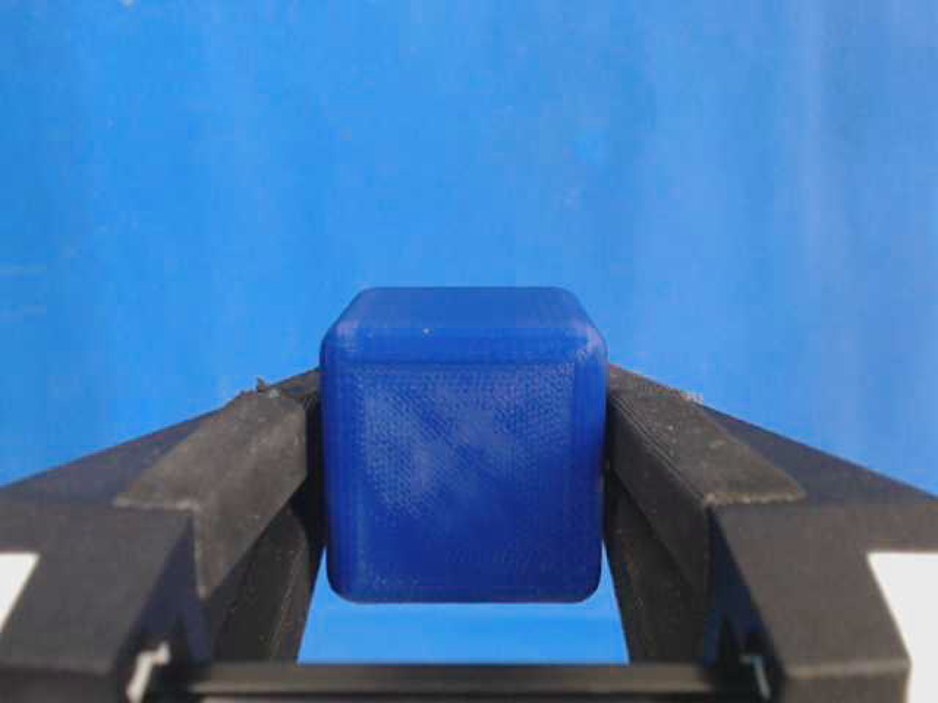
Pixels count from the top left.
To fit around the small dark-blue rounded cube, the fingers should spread 0.039 m.
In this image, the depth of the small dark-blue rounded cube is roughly 0.128 m.
